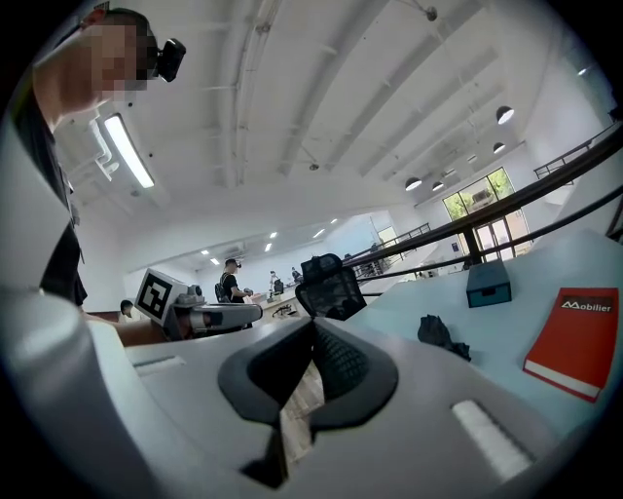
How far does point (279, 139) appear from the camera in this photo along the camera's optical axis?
251.8cm

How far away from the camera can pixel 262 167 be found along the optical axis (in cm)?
303.9

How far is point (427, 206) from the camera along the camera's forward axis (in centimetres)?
544.5

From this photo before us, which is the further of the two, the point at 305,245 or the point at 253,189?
the point at 305,245

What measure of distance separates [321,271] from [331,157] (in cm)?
374.8

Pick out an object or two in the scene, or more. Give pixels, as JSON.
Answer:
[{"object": "umbrella", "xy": [443, 335]}]

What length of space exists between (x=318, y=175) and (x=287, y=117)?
2057 millimetres

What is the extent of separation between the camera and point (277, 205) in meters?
3.322

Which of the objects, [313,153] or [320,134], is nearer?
[320,134]

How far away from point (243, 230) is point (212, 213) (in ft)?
2.575

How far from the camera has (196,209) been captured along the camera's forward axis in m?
2.587

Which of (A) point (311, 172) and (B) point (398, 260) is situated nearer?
(A) point (311, 172)

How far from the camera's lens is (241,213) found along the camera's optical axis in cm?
295.9

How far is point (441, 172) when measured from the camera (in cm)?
424.5

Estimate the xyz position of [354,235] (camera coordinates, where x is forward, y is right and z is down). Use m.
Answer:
(5.421, 1.520, -0.396)

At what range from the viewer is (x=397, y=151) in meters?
3.847

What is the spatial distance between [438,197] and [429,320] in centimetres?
699.0

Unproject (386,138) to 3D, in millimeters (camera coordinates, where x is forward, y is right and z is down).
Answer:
(3407, 2076, -3074)
